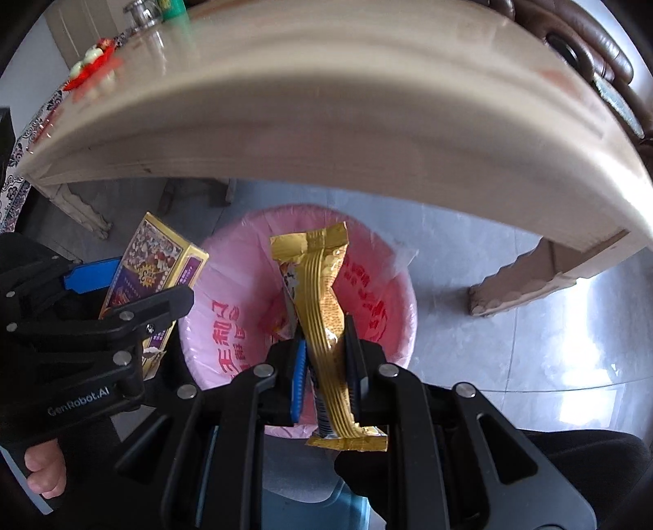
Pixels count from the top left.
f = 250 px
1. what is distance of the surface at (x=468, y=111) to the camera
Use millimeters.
~91 mm
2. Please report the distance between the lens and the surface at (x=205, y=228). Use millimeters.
~607 mm
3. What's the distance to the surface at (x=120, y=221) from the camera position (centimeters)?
~64.5 cm
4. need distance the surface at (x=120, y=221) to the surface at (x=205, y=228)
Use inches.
~15.9 in
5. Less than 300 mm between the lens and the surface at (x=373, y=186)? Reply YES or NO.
YES
